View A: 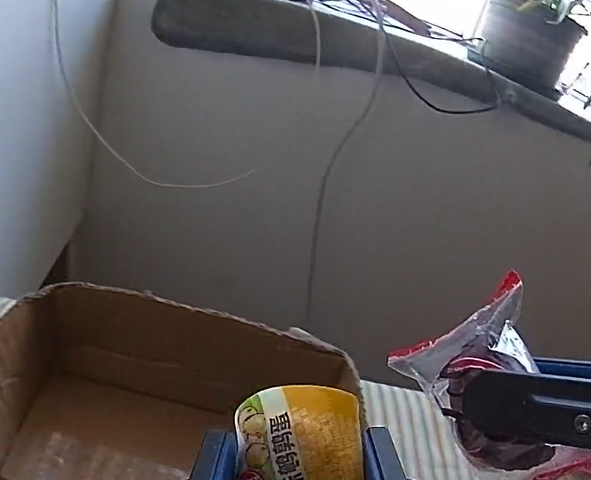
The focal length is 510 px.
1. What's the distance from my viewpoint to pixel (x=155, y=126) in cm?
58.3 centimeters
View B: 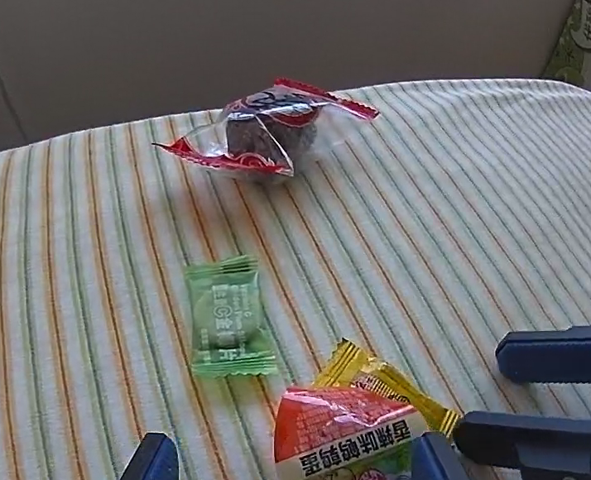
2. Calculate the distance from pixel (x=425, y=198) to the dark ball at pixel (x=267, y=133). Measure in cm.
7.6 centimeters
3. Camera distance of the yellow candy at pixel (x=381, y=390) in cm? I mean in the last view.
13.4 centimeters
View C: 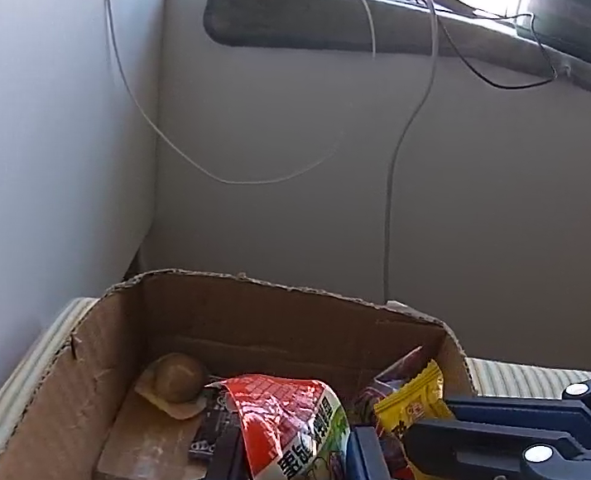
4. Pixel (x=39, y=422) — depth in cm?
16.6 centimeters
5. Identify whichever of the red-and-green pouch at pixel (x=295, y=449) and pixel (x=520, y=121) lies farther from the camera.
Pixel (x=520, y=121)
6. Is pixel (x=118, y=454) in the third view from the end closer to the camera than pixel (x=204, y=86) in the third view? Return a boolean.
True
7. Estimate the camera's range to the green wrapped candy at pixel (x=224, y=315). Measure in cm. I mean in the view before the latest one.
15.4 centimeters
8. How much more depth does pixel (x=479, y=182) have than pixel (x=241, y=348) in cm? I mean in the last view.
34.8 centimeters
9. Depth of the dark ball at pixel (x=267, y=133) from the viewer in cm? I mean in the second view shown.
18.3 centimeters
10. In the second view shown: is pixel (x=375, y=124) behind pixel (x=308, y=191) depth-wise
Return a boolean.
True
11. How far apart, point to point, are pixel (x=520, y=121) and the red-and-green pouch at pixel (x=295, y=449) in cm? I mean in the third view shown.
57.7 centimeters
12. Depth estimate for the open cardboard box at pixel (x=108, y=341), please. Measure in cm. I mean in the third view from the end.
25.1 centimeters
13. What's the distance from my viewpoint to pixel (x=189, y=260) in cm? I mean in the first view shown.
66.4 centimeters
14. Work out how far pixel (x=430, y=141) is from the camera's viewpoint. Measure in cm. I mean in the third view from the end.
59.5 centimeters
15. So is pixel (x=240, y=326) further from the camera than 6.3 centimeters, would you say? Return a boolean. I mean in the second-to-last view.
True
